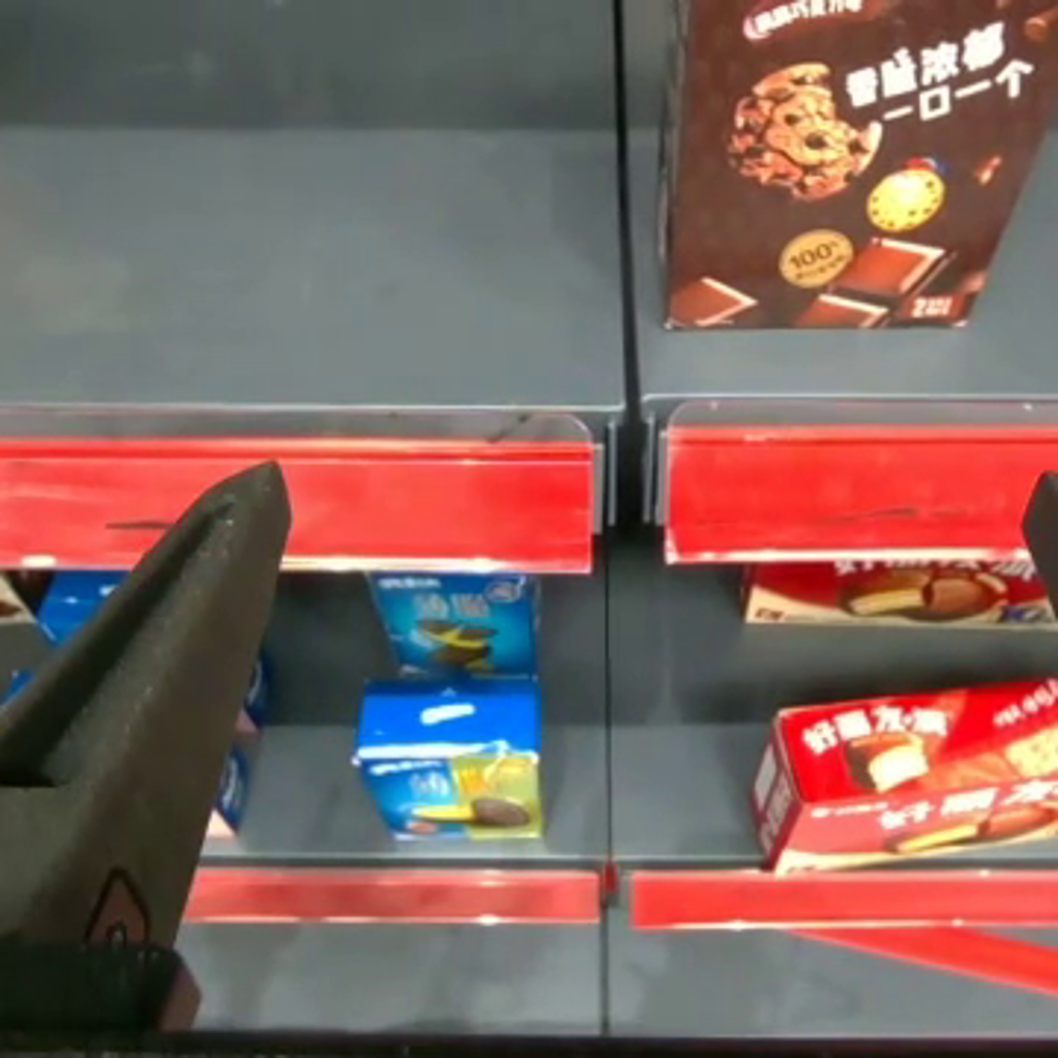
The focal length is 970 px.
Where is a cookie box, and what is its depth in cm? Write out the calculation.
Pixel: (865, 148)
Endpoints: (665, 164), (1030, 164)
Span in pixels = 1030 − 665 = 365 px
Real span ≈ 9.2 cm
Depth = focal length × real span / span in pixels = 970 × 9.2 / 365 = 24.4 cm
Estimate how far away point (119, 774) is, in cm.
7.8
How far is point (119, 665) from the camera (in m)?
0.088
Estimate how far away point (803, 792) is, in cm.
50.6
